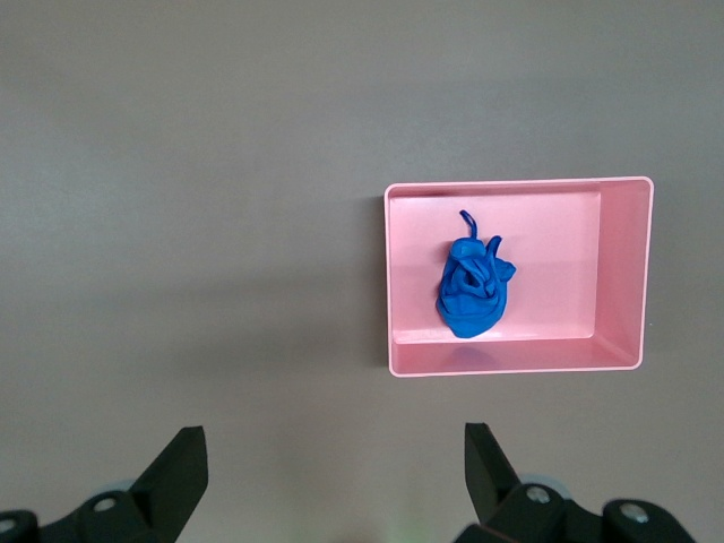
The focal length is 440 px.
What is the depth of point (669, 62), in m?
0.583
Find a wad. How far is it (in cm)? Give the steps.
Location: (474, 286)
Edge pixels: (444, 269), (507, 286)
Span in pixels = √((507 - 444)² + (286 - 269)²) = 65 px
Actual span ≈ 9.1 cm
Depth = focal length × actual span / span in pixels = 440 × 9.1 / 65 = 61.6 cm
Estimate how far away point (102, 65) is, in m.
0.593
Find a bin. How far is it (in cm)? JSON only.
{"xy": [514, 356], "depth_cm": 60.3}
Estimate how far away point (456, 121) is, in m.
0.599
